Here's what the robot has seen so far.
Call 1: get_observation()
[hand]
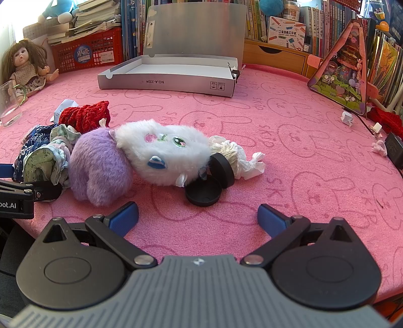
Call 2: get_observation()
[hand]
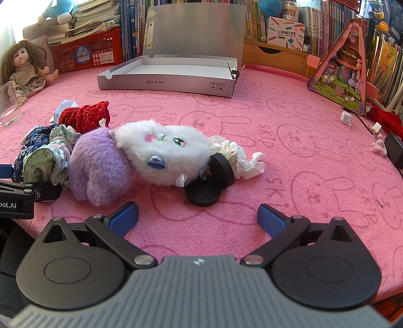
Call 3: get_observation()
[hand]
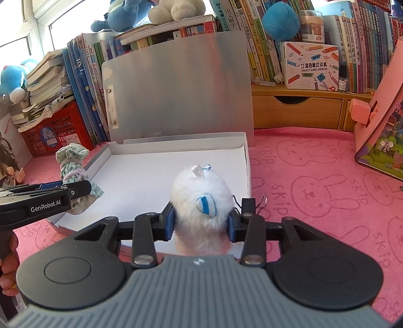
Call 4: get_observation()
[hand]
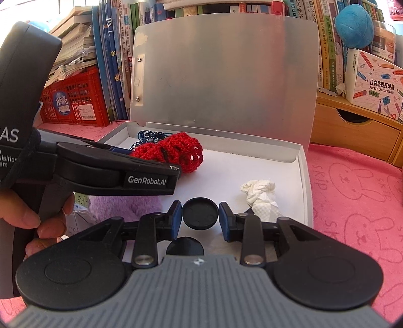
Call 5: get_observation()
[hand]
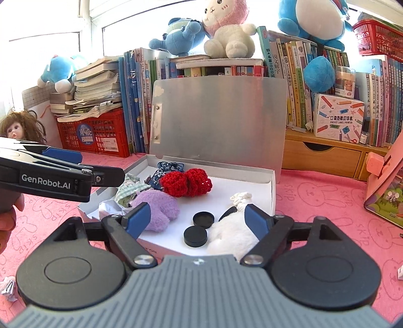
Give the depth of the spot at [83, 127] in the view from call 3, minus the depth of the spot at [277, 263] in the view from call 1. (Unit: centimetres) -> 37.2 cm
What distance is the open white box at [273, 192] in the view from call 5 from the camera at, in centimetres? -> 28.8 cm
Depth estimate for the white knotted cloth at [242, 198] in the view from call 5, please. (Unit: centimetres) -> 27.9 cm
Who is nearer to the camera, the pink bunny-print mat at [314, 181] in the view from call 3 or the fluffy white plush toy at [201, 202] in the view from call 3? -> the fluffy white plush toy
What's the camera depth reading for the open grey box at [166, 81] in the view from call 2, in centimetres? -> 33.2 cm
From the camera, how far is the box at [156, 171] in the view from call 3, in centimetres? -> 32.4 cm
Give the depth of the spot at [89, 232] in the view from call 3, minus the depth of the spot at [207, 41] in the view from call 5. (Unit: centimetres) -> -34.3 cm
